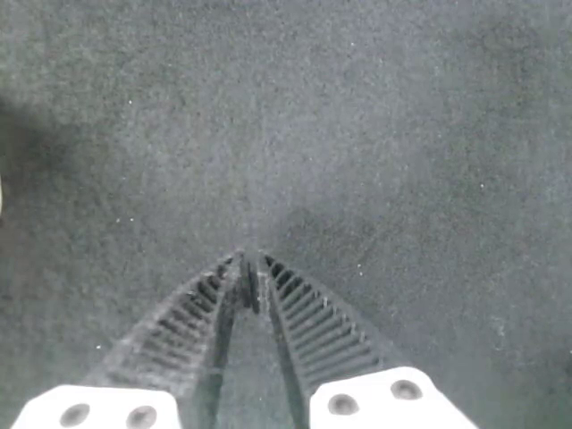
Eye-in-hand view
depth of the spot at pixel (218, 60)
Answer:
5.6 inches
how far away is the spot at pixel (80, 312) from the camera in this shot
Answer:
5.4 inches
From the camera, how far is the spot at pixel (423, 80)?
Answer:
5.7 inches
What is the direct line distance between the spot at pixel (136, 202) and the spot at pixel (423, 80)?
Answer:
4.3 inches
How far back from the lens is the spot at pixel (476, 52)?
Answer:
5.8 inches
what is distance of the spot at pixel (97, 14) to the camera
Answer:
5.5 inches
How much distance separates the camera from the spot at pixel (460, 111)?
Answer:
5.8 inches
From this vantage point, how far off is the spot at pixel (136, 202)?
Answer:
5.5 inches
